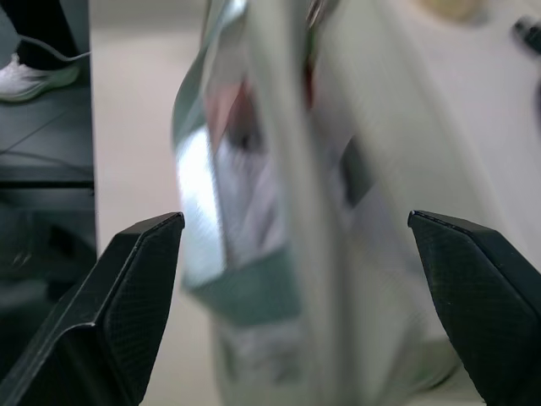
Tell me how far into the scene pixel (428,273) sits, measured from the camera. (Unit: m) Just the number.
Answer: 0.09
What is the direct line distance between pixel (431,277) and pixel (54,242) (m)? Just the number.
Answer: 0.52
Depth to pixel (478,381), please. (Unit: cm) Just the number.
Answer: 7
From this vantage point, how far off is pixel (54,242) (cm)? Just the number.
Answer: 48
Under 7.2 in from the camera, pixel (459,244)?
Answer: yes
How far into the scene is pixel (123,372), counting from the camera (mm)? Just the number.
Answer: 62
